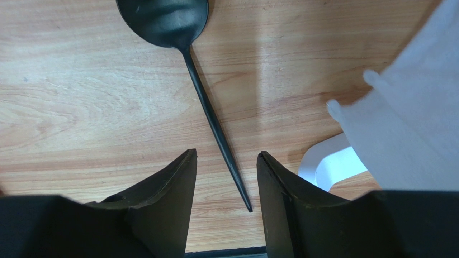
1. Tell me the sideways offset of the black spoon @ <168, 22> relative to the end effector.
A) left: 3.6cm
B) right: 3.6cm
A)
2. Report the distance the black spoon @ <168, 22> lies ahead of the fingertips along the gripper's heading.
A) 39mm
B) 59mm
B)
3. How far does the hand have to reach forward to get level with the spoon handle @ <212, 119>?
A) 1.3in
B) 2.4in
A)
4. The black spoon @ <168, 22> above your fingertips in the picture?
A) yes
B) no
A)
